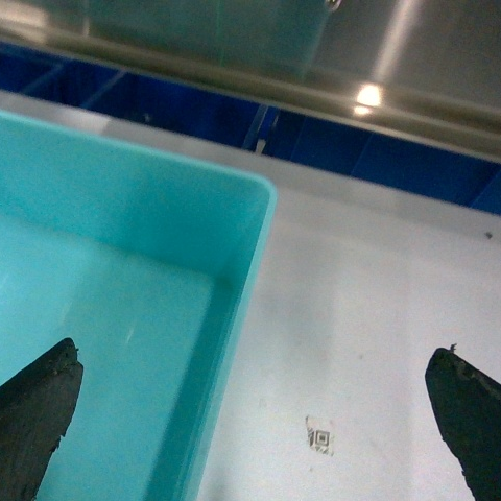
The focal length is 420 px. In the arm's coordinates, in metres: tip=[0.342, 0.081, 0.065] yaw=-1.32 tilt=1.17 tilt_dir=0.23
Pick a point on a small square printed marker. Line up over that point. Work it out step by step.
Small square printed marker: pixel (321, 439)
Going straight down, the gripper lands at: (218, 472)
Gap right in the picture ≈ 0.061 m
Gap up in the picture ≈ 0.020 m
Picture right, in the arm's axes = (cos(yaw), sin(yaw)) = (cos(-1.32), sin(-1.32)) = (0.248, -0.969)
Picture up, in the arm's axes = (-sin(yaw), cos(yaw)) = (0.969, 0.248)
Move = gap right × picture right + gap up × picture up = 0.061 × (0.248, -0.969) + 0.020 × (0.969, 0.248) = (0.035, -0.054) m
Goal = tip + move = (0.342, 0.081) + (0.035, -0.054) = (0.377, 0.027) m
Length of the move = √(0.035² + (-0.054)²) = 0.064 m
Lined up already (within 0.02 m)? 0.064 ≥ 0.02, so no
